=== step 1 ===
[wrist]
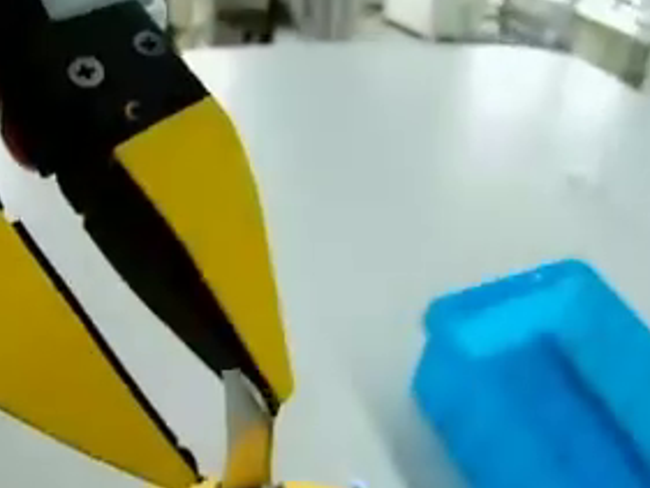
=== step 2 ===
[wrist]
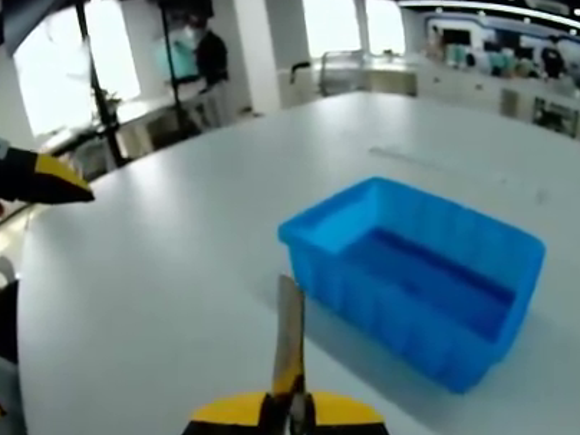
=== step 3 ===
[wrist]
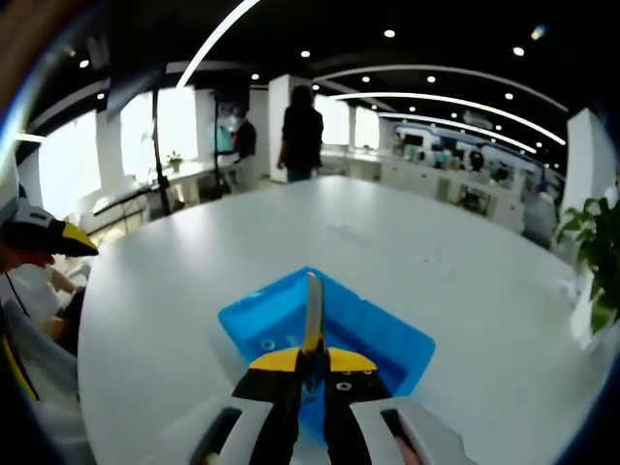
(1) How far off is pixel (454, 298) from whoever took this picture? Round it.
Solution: 26 centimetres
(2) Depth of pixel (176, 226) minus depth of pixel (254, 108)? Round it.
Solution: -283 centimetres
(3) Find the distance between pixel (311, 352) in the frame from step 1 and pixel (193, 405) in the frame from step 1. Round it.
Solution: 7 centimetres
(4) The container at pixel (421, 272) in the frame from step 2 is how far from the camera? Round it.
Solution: 24 centimetres
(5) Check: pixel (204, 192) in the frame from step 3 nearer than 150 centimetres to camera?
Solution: no
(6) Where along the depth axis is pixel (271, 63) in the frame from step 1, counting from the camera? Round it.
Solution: 64 centimetres
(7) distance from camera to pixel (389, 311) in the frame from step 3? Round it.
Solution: 25 centimetres
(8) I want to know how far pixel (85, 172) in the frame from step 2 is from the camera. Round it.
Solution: 183 centimetres
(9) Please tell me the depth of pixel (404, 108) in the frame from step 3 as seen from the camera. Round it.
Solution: 410 centimetres
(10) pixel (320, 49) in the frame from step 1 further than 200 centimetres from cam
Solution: no
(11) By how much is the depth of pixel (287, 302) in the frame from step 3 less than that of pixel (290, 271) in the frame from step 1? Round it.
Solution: 8 centimetres
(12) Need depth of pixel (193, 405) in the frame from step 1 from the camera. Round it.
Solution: 22 centimetres
